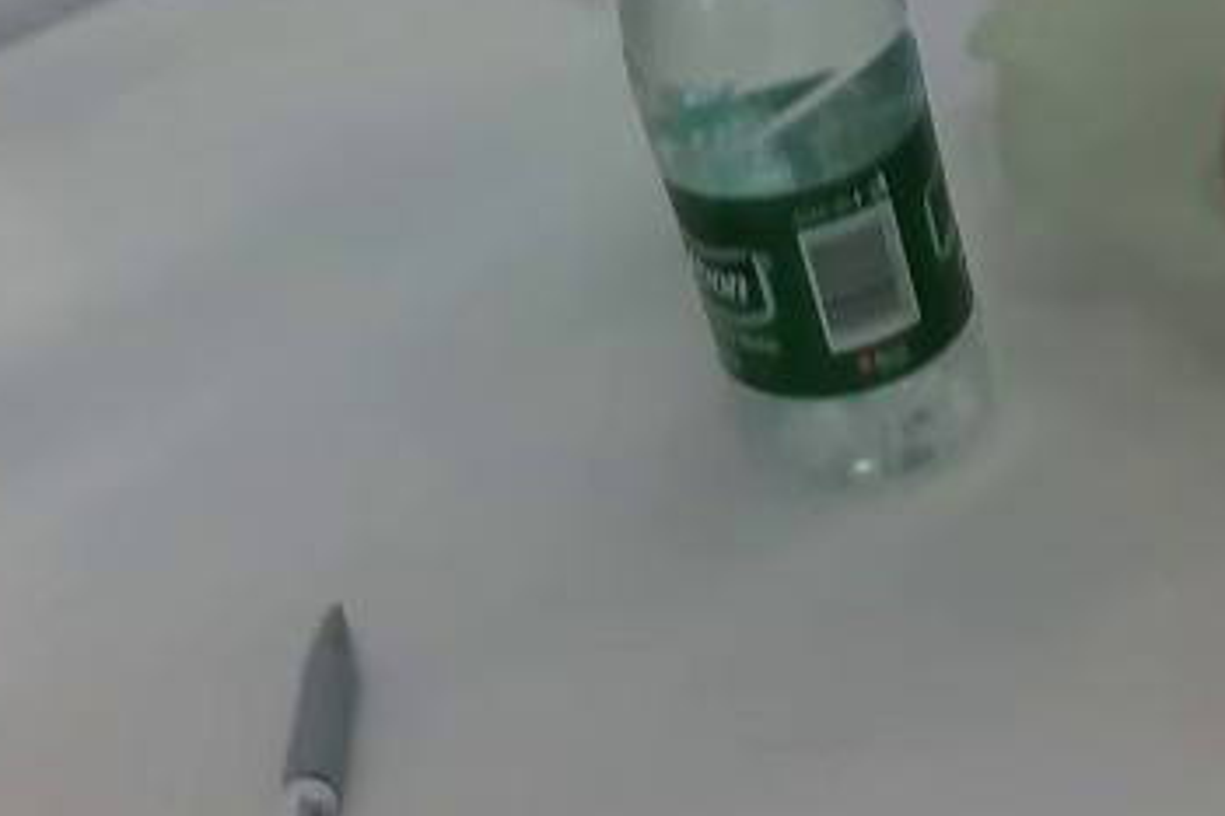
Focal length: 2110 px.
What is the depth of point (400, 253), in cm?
61.7
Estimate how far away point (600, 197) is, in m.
0.61
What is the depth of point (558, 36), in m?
0.71
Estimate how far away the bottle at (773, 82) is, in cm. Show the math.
Actual size: about 5.7 cm
Edges: (646, 119), (915, 42)
Size in pixels = sqrt((915 - 646)^2 + (119 - 42)^2) = 280 px
Distance from the camera = focal length * actual size / size in pixels = 2110 * 5.7 / 280 = 43.0 cm
